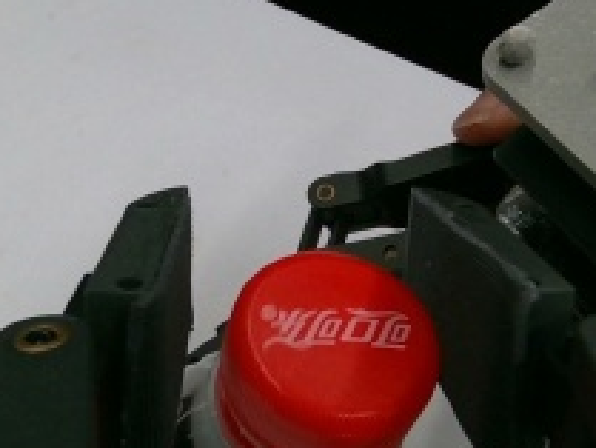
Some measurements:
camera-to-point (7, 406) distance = 5.8 centimeters
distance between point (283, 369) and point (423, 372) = 1.9 centimeters
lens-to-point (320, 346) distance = 8.5 centimeters
